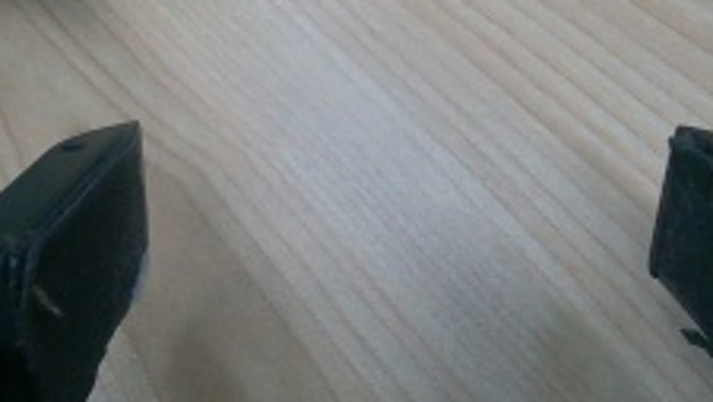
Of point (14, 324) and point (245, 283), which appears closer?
point (14, 324)

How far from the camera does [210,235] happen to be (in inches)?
4.80

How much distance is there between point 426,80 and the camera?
5.58 inches

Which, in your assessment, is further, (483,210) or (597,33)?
(597,33)

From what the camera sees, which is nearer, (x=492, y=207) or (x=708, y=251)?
(x=708, y=251)

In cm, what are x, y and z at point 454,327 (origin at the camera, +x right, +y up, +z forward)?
(1.6, -2.1, 11.7)

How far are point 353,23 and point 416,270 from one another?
59 mm

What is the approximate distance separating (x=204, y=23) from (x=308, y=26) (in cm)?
2.3

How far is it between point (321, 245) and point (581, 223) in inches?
1.88

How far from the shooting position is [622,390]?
0.374ft

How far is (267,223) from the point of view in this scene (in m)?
0.124

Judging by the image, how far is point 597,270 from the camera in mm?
124

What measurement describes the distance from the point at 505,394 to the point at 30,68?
0.110 m

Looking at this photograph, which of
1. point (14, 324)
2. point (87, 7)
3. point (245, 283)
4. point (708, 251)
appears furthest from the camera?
point (87, 7)

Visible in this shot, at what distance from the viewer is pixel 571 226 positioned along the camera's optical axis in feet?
0.419

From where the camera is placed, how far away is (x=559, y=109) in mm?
140

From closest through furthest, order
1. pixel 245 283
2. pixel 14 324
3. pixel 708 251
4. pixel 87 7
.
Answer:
pixel 14 324
pixel 708 251
pixel 245 283
pixel 87 7

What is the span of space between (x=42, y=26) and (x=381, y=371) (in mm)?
100

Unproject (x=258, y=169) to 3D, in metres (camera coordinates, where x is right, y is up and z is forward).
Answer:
(-0.018, 0.006, 0.129)

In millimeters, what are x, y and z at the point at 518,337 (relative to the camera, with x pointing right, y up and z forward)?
(26, -22, 117)

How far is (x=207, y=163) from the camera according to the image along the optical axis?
0.423ft

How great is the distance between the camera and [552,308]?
0.393ft
